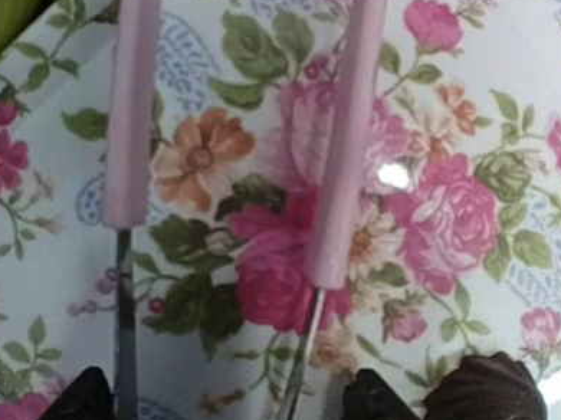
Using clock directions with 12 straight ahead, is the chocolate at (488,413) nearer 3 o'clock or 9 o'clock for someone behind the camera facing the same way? 3 o'clock
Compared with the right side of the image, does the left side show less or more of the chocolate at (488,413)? less
